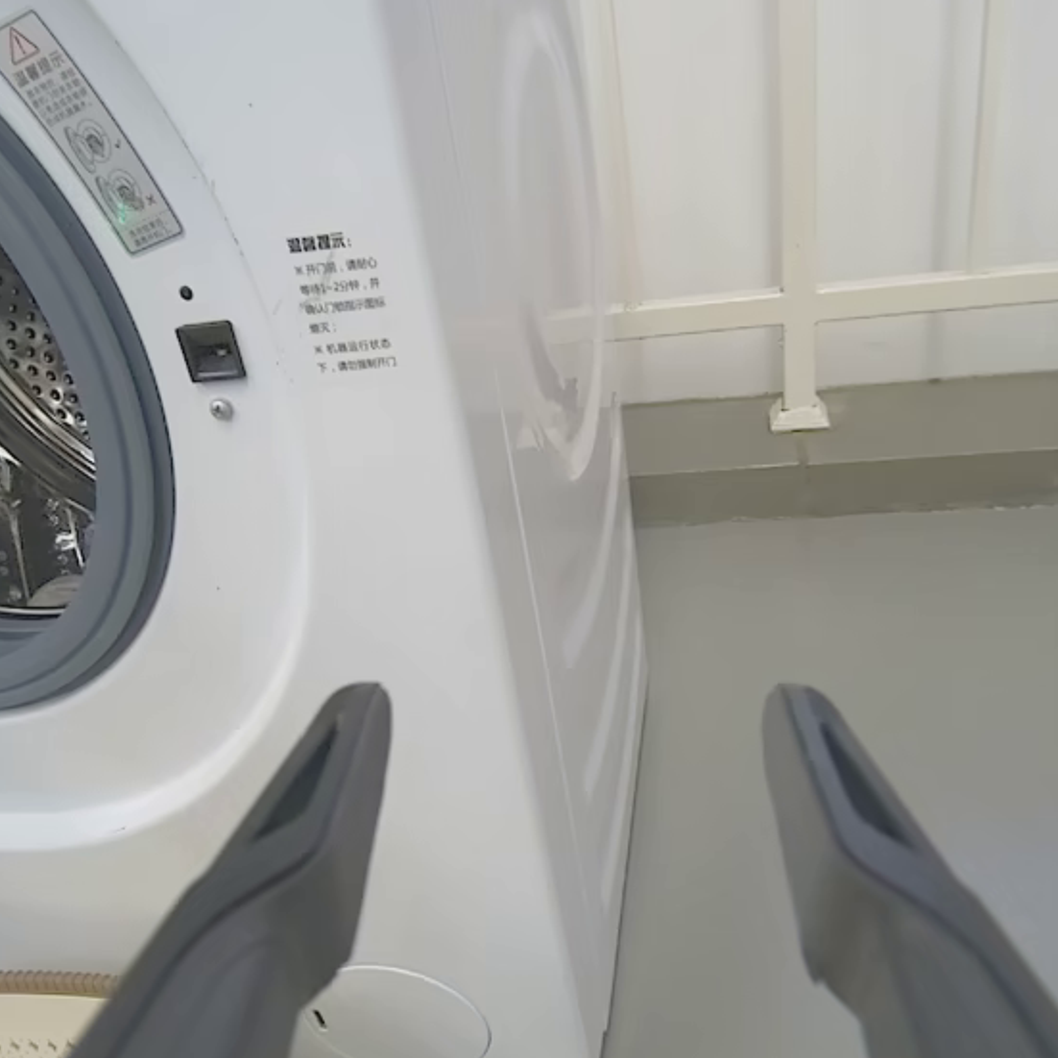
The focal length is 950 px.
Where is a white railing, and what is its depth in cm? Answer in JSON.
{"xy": [799, 304], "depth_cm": 94.3}
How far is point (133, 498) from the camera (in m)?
0.371
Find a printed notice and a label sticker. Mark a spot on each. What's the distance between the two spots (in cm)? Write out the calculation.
Printed notice: pixel (338, 275), depth ≈ 29.8 cm
Label sticker: pixel (22, 48), depth ≈ 29.2 cm
Offset across the image ≈ 12.2 cm
Depth offset = 29.8 − 29.2 = 0.6 cm
Total distance = √(offset across the image² + depth offset²) = √(12.2² + 0.6²) = 12.2 cm
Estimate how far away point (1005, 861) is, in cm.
62.3
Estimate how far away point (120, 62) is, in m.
0.288
